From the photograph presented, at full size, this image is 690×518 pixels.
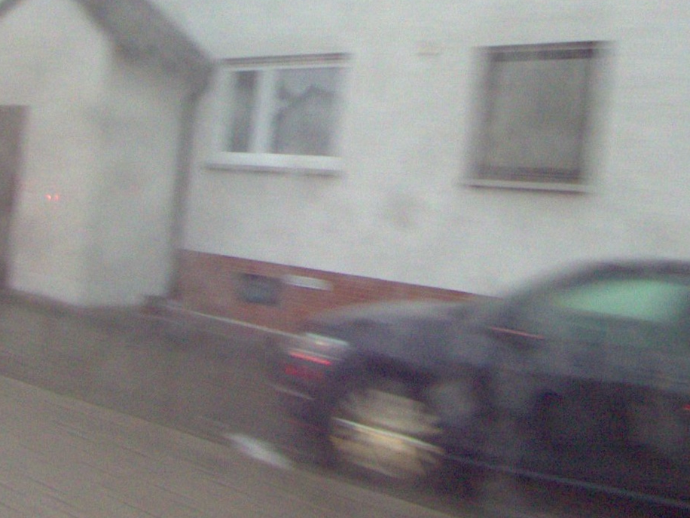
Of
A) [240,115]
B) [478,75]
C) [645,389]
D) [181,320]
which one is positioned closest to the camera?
[645,389]

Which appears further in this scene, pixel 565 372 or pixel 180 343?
pixel 180 343

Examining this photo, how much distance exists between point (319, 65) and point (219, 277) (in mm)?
2749

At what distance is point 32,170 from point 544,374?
7215 mm

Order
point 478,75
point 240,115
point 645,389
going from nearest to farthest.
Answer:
point 645,389 < point 478,75 < point 240,115

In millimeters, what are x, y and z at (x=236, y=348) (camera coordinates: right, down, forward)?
(-1211, 958, 8234)

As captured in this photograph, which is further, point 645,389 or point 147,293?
point 147,293

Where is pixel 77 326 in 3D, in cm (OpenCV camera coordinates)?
(-302, 73, 828)

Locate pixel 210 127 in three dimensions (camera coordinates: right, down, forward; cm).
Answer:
(-173, -162, 940)

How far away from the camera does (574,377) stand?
3.88 m

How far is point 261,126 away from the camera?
29.6ft

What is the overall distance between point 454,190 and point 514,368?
378 cm

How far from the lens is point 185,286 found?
9.45 meters

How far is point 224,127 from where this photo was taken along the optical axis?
30.8 feet

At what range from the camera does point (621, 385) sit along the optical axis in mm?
3767

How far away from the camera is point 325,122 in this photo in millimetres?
8791

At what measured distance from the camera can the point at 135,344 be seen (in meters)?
9.05

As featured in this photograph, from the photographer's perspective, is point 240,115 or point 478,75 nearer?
point 478,75

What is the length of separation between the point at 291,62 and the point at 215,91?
119 centimetres

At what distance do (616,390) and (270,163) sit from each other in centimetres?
588

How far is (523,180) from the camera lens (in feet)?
23.8

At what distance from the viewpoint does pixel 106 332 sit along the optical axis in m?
8.37

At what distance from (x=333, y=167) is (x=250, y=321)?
2031 mm
